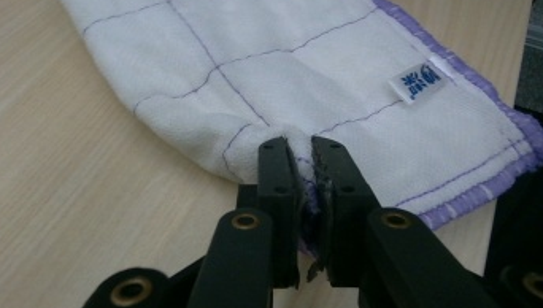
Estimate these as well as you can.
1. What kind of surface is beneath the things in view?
A light wood-grain tabletop
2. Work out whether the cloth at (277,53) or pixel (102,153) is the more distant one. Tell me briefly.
Depth comparison of the cloth at (277,53) and pixel (102,153): the farther is the cloth at (277,53).
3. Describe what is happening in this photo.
A black gripper with two jaws is pinching part of a white cloth with purple stitching and a purple edge. The cloth has a small white and blue tag on it and lies partly on a light wood-look surface.
